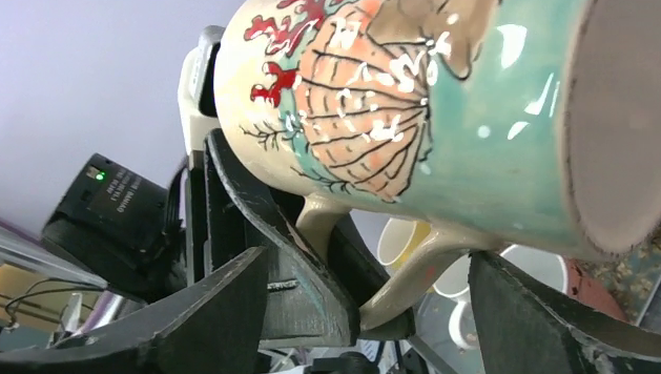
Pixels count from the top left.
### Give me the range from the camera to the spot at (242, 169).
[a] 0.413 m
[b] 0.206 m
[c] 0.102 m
b

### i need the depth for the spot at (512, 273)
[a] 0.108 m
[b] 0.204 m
a

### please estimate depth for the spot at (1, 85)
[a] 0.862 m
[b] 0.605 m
b

